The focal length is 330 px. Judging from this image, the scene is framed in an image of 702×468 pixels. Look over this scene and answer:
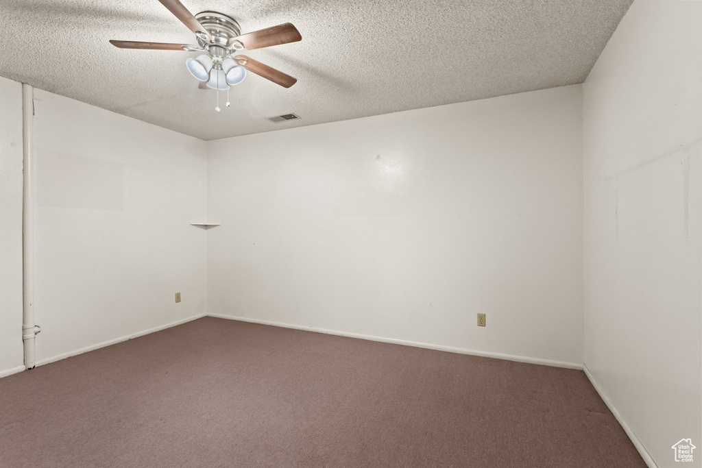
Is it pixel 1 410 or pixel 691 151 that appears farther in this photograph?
pixel 1 410

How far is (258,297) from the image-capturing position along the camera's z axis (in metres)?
4.00

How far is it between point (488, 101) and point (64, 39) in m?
3.13

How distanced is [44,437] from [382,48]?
2983mm

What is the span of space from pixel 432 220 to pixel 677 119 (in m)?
1.92

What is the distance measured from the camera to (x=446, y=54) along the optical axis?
2.20 m

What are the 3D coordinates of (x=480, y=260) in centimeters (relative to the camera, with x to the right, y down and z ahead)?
(117, 24, 295)

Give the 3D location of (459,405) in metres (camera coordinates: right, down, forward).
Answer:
(0.69, 1.10, 2.09)

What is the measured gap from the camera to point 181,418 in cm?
195

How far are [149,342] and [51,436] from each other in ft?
5.09

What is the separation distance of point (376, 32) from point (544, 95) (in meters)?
1.67

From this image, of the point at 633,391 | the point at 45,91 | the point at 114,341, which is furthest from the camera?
the point at 114,341

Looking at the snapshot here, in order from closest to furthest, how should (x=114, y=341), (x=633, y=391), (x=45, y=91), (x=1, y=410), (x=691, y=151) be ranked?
(x=691, y=151), (x=633, y=391), (x=1, y=410), (x=45, y=91), (x=114, y=341)

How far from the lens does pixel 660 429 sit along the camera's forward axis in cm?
144

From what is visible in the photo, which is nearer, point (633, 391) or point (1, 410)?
point (633, 391)

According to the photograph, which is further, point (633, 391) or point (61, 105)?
point (61, 105)

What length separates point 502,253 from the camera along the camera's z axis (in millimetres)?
2879

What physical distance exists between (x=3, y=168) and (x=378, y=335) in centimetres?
344

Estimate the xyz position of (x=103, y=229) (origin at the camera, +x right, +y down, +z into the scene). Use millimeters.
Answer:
(-2408, -40, 3178)

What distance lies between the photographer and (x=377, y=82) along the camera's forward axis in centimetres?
262

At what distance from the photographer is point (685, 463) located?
1.24 meters

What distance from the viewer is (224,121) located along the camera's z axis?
3520 mm

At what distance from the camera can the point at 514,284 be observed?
9.31 feet
